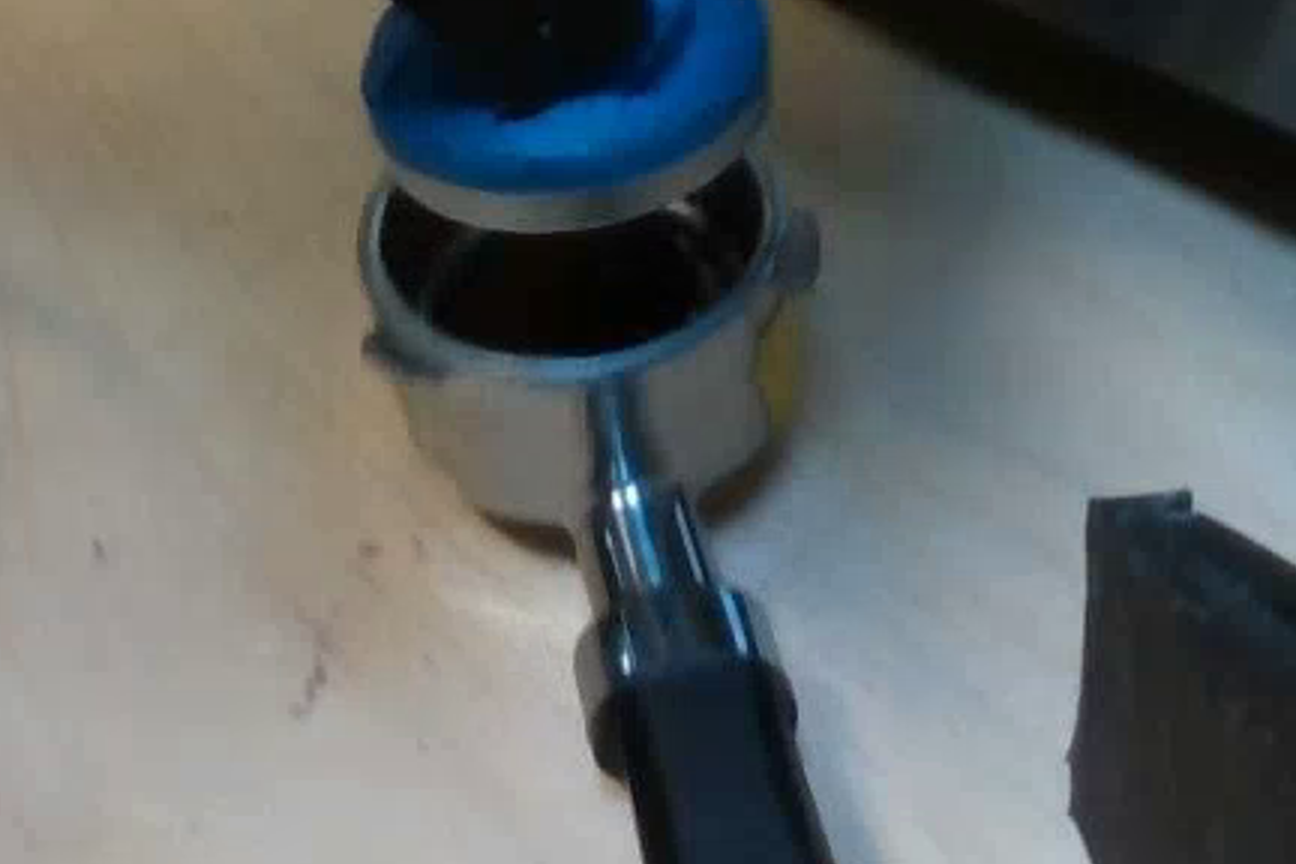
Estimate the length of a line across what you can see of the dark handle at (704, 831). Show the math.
Physical size ≈ 2.0 cm
Opposite edges: (642, 849), (810, 802)
Size in the image = √((810 − 642)² + (849 − 802)²) = 174 px
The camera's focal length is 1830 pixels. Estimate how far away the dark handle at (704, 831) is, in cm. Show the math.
Depth = focal length × physical size ÷ size in the image = 1830 × 2.0 ÷ 174 = 21.0 cm
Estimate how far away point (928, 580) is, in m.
0.253
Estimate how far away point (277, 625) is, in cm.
25.8
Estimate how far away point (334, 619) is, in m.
0.258
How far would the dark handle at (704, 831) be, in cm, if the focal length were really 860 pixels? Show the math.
Depth = focal length × physical size ÷ size in the image = 860 × 2.0 ÷ 174 = 9.9 cm
